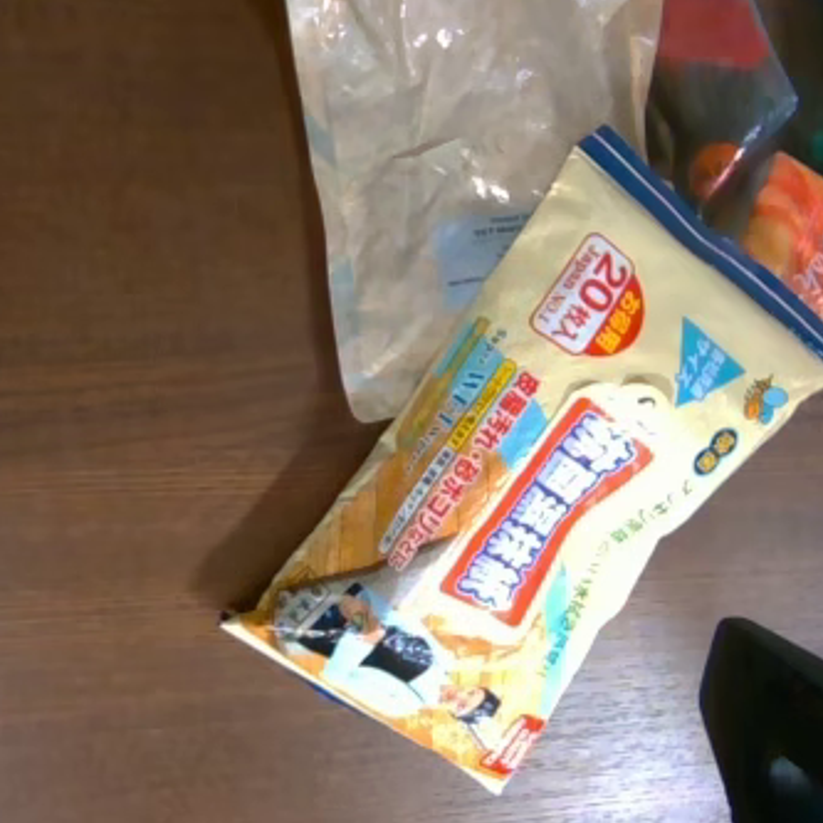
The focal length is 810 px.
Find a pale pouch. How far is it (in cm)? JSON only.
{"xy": [470, 40], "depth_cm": 28.5}
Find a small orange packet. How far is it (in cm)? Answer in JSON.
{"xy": [816, 236], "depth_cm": 31.0}
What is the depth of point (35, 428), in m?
0.29
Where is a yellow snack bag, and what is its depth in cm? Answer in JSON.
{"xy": [636, 359], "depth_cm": 27.4}
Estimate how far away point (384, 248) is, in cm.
29.7
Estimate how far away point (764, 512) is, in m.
0.35
